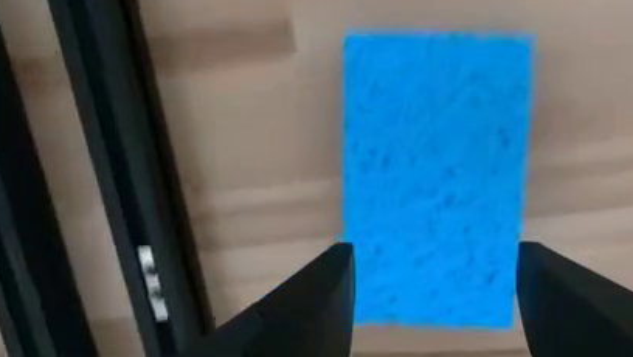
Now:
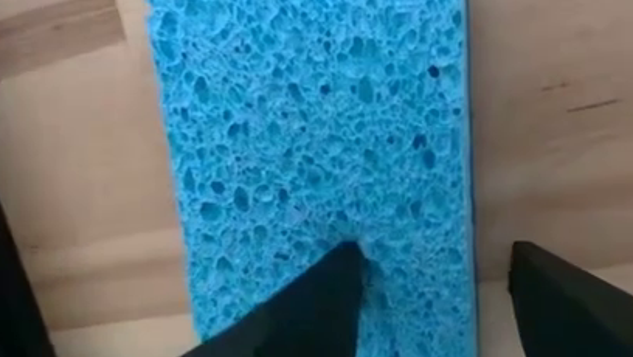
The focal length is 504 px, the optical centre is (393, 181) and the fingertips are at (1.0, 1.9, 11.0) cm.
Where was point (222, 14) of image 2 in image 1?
[389, 54]
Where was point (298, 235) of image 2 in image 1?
[419, 194]
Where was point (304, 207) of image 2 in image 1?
[427, 178]
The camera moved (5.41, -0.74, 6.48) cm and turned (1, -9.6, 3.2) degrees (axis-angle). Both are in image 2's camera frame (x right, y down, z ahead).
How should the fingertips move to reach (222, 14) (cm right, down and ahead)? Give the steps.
In image 1: (389, 54)
Lens distortion: small
With the camera's turn undone = (389, 54) rotated by (-1, 9.6, -3.2) degrees = (467, 60)
Parallax in x = 467 - 222 = 245 px
Pixels from centre = 467 - 393 = 74 px
Depth = (focal length * move right - pixels from centre * move ahead) / parallax = (504 * 5.41 - 74 * 6.48) / 245 = (2726.64 - 479.52) / 245 = 2247.12 / 245 = 9.2 cm
Right of the camera = (x - centre x) * depth / focal length = (222 - 393) * 9.2 / 504 = -3.1 cm
Down from the camera = (y - centre y) * depth / focal length = (14 - 181) * 9.2 / 504 = -3.0 cm
From the fingertips = (right, down, depth) - fingertips = (-3.1, -3.0, 9.2) - (1.0, 1.9, 11.0) = (-4.1, -4.9, -1.8) cm
Is that point where the fingertips would close? no
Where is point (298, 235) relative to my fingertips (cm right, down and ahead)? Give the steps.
In image 1: (419, 194)
Lens distortion: small
With the camera's turn undone = (419, 194) rotated by (-1, 9.6, -3.2) degrees = (506, 199)
Parallax in x = 506 - 298 = 208 px
Pixels from centre = 506 - 393 = 113 px
Depth = (focal length * move right - pixels from centre * move ahead) / parallax = (504 * 5.41 - 113 * 6.48) / 208 = (2726.64 - 732.24) / 208 = 1994.4 / 208 = 9.6 cm
Right of the camera = (x - centre x) * depth / focal length = (298 - 393) * 9.6 / 504 = -1.8 cm
Down from the camera = (y - centre y) * depth / focal length = (235 - 181) * 9.6 / 504 = 1.0 cm
From the fingertips = (right, down, depth) - fingertips = (-1.8, 1.0, 9.6) - (1.0, 1.9, 11.0) = (-2.8, -0.9, -1.4) cm
Is that point where the fingertips would close? maybe
